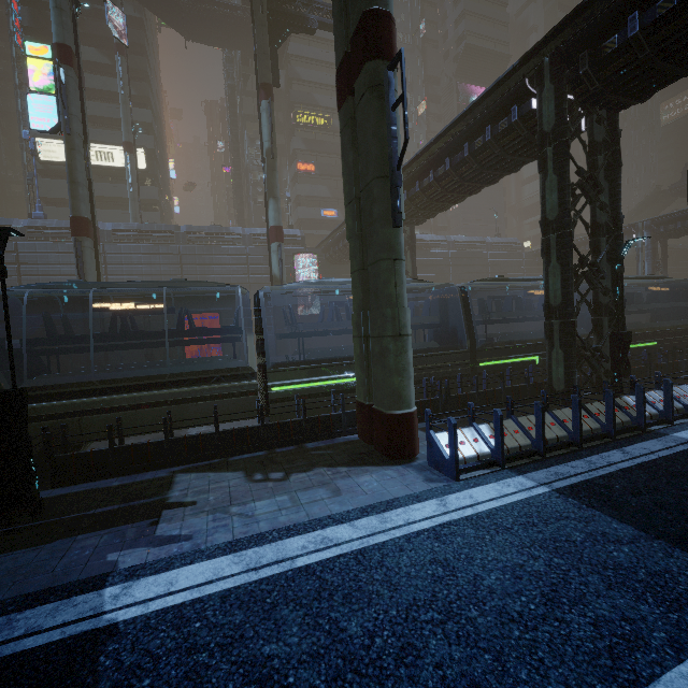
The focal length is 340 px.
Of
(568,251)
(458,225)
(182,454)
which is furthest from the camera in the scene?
(458,225)

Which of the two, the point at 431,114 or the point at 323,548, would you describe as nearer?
the point at 323,548

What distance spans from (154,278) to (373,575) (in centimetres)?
3315

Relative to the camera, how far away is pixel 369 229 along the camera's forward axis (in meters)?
8.32

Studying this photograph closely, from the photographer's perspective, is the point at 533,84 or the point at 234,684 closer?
the point at 234,684

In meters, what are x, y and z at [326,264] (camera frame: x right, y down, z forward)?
(-1.90, -8.46, 36.81)

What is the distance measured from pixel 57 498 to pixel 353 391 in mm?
8143

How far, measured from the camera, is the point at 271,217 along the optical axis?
73.3ft

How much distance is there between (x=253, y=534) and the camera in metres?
5.60

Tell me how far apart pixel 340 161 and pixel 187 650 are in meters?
52.3

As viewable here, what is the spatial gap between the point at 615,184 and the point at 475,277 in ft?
105

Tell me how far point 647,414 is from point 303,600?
1053cm

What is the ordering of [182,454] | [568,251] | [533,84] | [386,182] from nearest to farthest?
[386,182], [182,454], [568,251], [533,84]

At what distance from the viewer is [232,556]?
5086mm

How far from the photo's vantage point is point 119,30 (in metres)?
32.2

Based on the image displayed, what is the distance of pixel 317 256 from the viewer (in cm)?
3594

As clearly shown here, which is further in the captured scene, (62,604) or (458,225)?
(458,225)

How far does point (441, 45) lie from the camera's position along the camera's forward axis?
5722cm

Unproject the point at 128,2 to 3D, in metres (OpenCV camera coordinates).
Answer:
(-25.02, -39.63, 39.94)

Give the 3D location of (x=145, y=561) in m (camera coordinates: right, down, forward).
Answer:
(-2.93, 3.22, 5.09)

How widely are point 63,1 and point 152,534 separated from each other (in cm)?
2734

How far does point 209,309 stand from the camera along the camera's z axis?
109 feet

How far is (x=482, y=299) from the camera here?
14719 mm
